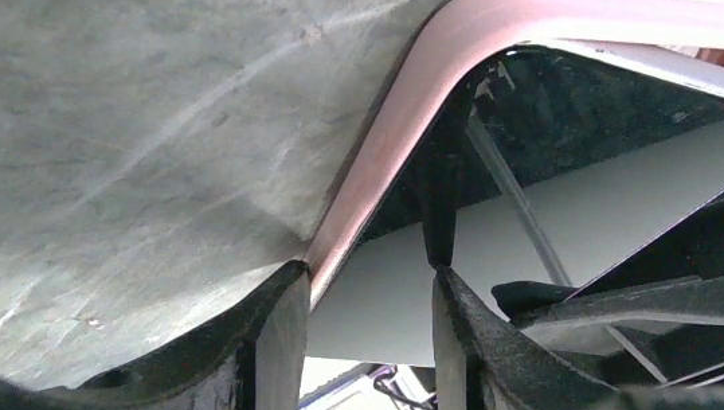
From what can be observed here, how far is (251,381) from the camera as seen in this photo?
88mm

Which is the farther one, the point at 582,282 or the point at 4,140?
the point at 582,282

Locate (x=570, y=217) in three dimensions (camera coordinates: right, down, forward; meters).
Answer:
(0.053, 0.003, 0.143)

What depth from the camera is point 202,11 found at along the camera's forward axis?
6.3 cm

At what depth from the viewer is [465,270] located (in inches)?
6.05

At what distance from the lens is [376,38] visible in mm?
88

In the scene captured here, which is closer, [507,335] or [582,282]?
[507,335]

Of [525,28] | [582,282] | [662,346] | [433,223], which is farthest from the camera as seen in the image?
[662,346]

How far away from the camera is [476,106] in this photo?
0.102 meters

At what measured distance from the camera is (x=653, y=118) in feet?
0.380

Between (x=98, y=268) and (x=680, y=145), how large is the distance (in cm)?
12.1

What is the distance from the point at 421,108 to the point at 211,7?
0.042 meters

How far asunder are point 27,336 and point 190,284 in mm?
33

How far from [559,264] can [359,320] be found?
0.059 meters

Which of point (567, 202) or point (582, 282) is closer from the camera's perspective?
point (567, 202)

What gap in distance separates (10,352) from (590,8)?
0.385 ft

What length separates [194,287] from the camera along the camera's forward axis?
0.431ft

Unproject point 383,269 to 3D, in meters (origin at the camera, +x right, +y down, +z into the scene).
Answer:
(0.006, 0.016, 0.146)

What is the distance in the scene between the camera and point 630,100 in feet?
0.358

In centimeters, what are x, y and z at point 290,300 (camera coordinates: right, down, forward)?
(-1.4, 2.0, 12.1)

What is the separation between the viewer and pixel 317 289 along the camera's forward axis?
148 millimetres

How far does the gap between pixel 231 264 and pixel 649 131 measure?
0.096 meters

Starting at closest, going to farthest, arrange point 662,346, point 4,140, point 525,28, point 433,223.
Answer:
1. point 4,140
2. point 525,28
3. point 433,223
4. point 662,346
